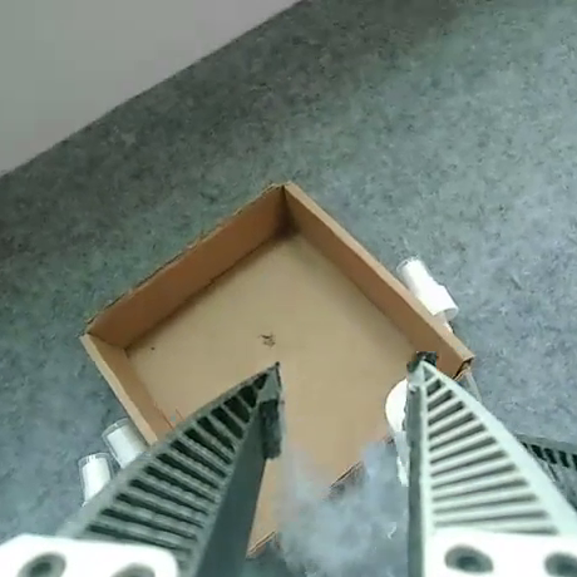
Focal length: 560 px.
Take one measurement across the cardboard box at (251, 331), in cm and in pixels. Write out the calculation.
Actual size ≈ 15.2 cm
Edge pixels: (183, 253), (359, 453)
Size in pixels = sqrt((359 - 183)^2 + (453 - 253)^2) = 266 px
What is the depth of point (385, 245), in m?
0.358
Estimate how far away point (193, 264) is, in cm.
34.2
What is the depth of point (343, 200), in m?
0.377
